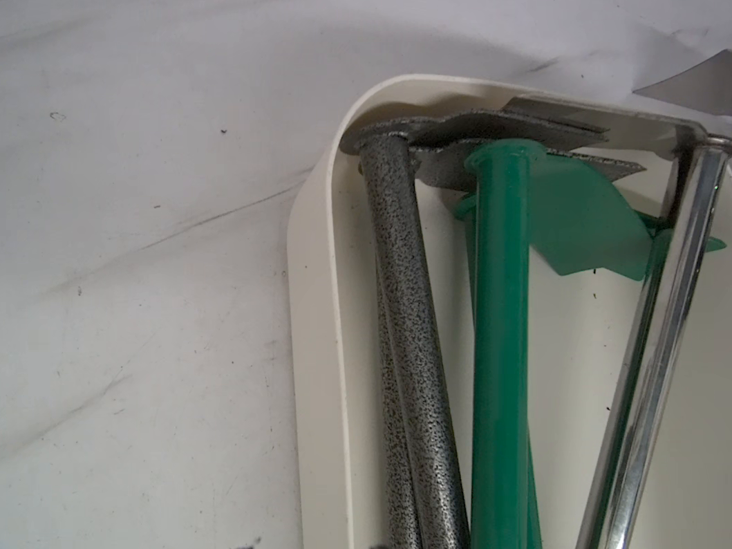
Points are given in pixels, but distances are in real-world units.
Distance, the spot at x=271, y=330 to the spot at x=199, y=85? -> About 12.5 cm
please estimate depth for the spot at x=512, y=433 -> About 20.5 cm
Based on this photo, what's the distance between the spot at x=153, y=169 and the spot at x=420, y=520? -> About 20.0 cm
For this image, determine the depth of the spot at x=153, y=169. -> About 21.9 cm
